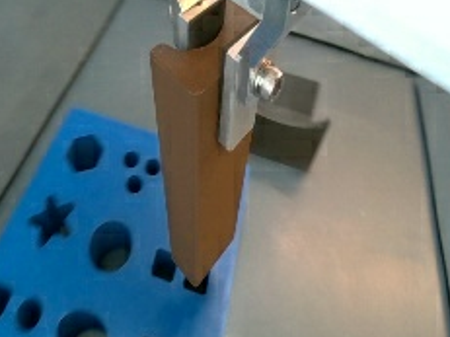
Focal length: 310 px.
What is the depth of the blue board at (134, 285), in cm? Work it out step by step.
Real size ≈ 22.4 cm
Edges: (7, 228), (222, 324)
Size in the image = √((222 - 7)² + (324 - 228)²) = 235 px
Distance = focal length · real size / size in the image = 310 · 22.4 / 235 = 29.5 cm
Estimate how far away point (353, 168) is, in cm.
42.8
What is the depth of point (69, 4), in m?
0.452
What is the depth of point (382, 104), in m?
0.490
